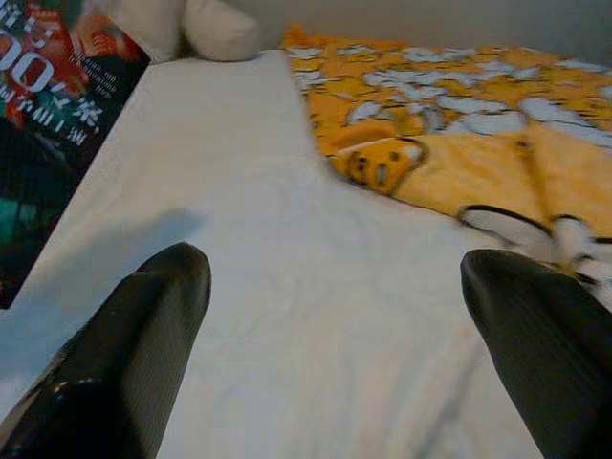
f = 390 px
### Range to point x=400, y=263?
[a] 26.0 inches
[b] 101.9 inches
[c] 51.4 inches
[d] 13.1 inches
d

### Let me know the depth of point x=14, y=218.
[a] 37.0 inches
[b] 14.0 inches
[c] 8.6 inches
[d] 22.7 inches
c

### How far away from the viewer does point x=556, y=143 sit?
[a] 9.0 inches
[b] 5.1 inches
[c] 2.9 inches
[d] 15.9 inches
d

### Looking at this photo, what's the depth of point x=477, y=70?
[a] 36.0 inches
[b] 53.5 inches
a

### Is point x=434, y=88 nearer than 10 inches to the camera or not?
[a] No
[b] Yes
a

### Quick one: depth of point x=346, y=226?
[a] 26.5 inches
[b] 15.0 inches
b

